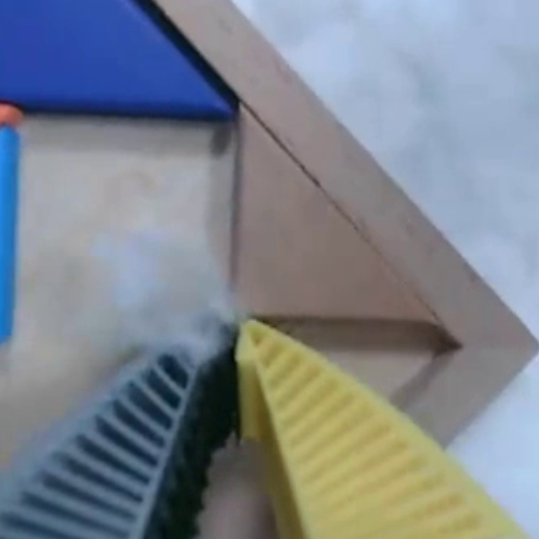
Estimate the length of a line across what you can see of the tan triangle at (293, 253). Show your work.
True size ≈ 2.2 cm
Opposite edges: (240, 302), (341, 211)
Size in the image = √((341 - 240)² + (302 - 211)²) = 136 px
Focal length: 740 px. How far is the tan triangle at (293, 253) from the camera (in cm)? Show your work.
Distance = focal length · true size / size in the image = 740 · 2.2 / 136 = 12.0 cm
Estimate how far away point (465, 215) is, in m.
0.133
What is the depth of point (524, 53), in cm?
13.5
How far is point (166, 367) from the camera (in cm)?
11.7
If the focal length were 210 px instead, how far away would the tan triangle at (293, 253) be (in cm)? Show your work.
Distance = focal length · true size / size in the image = 210 · 2.2 / 136 = 3.4 cm
